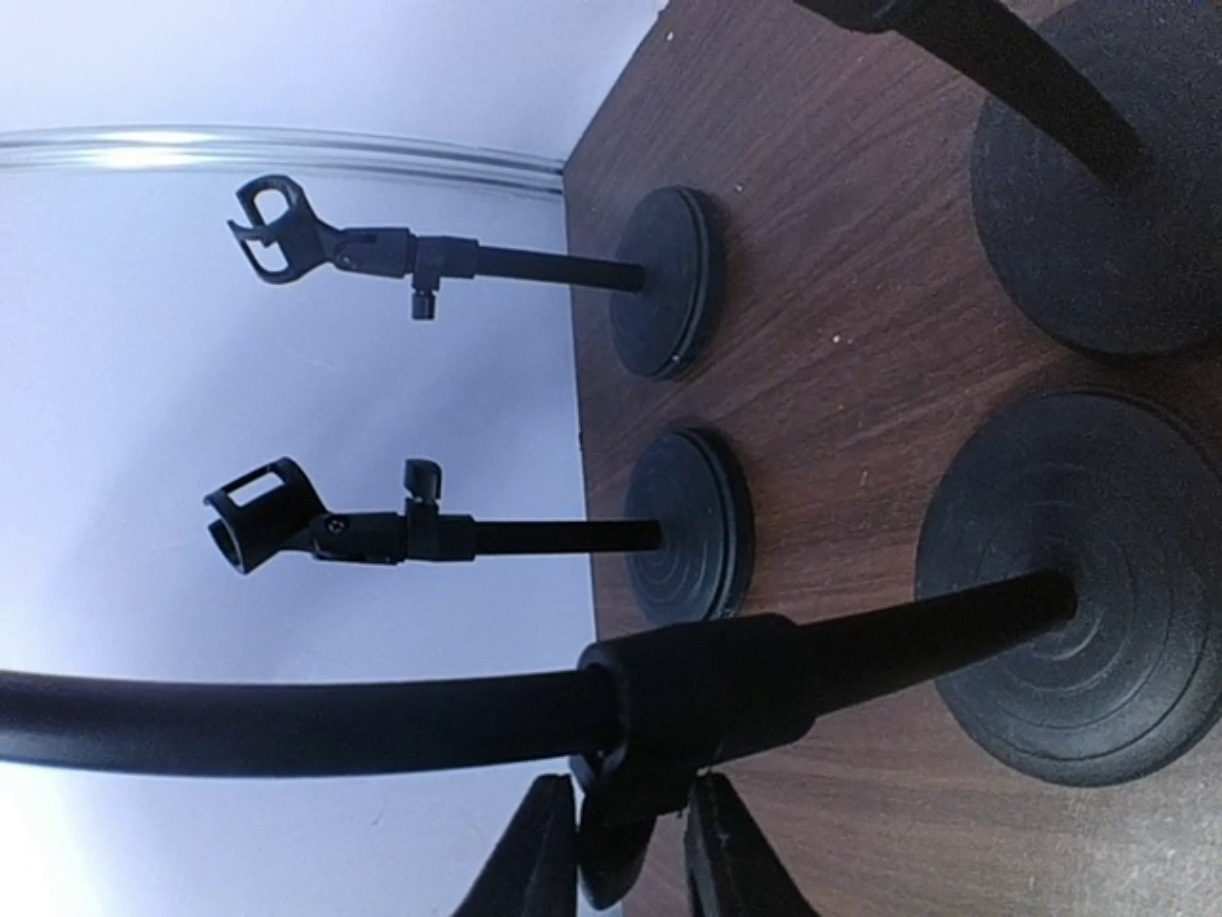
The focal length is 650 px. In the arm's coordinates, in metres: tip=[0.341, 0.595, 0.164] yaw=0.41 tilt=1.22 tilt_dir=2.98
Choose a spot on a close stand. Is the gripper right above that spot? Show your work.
Close stand: at (663, 281)
Going straight down, the gripper lands at: (1049, 674)
Offset right in the image ≈ -0.202 m
Offset up in the image ≈ 0.175 m
Image right, in the arm's axes = (cos(yaw), sin(yaw)) = (cos(0.41), sin(0.41)) = (0.917, 0.399)
Image up, in the arm's axes = (-sin(yaw), cos(yaw)) = (-0.399, 0.917)
Move = offset right * image right + offset up * image up = -0.202 * (0.917, 0.399) + 0.175 * (-0.399, 0.917) = (-0.255, 0.080) m
New position = tip + move = (0.341, 0.595) + (-0.255, 0.080) = (0.086, 0.675) m
Length of the move = sqrt((-0.255)^2 + 0.080^2) = 0.267 m
Lined up (within 0.02 m)? 0.267 >= 0.02, so no
